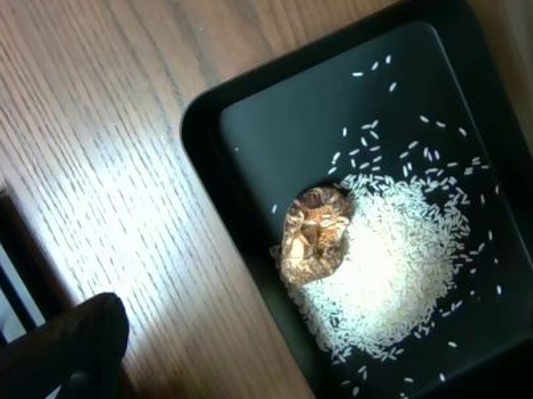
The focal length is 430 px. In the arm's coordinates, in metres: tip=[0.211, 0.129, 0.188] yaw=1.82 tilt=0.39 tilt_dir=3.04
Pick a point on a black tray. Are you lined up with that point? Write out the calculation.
Black tray: pixel (264, 122)
Where the gripper would land: (288, 184)
Error right in the image ≈ -0.016 m
Error up in the image ≈ 0.040 m
Image right, in the arm's axes = (cos(yaw), sin(yaw)) = (cos(1.82), sin(1.82)) = (-0.247, 0.969)
Image up, in the arm's axes = (-sin(yaw), cos(yaw)) = (-0.969, -0.247)
Move = error right · image right + error up · image up = -0.016 · (-0.247, 0.969) + 0.040 · (-0.969, -0.247) = (-0.035, -0.025) m
Target = tip + move = (0.211, 0.129) + (-0.035, -0.025) = (0.176, 0.104) m
Distance to move = √((-0.035)² + (-0.025)²) = 0.043 m
Lined up (within 0.02 m)? 0.043 ≥ 0.02, so no
